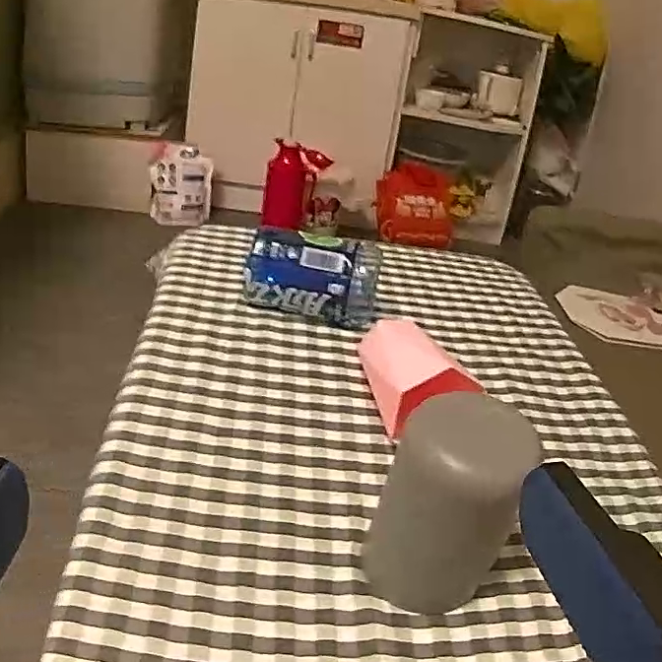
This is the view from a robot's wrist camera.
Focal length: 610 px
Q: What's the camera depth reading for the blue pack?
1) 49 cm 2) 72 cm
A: 1
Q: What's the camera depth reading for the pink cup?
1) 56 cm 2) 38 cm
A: 2
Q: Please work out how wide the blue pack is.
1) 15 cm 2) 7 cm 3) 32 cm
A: 2
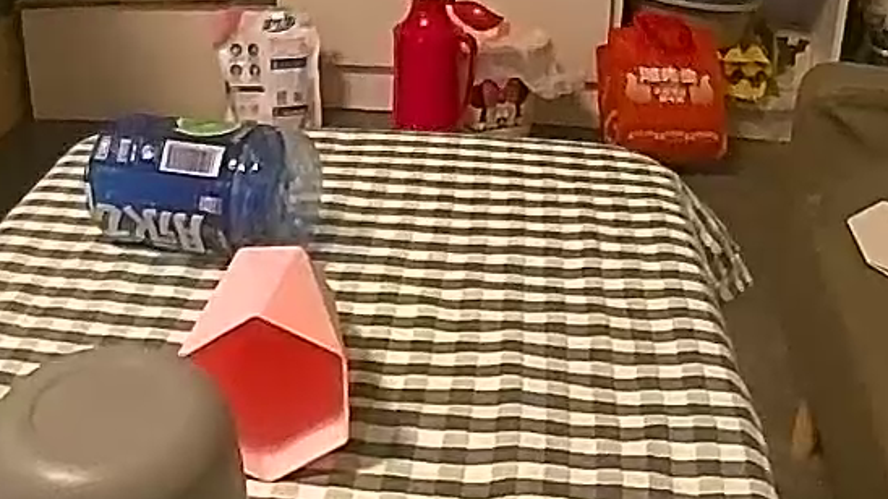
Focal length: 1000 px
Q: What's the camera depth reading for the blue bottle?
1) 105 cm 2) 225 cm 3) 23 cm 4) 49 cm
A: 4
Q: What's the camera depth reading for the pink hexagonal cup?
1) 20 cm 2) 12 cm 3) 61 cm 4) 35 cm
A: 4
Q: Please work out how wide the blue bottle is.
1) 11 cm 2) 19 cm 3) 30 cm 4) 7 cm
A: 4
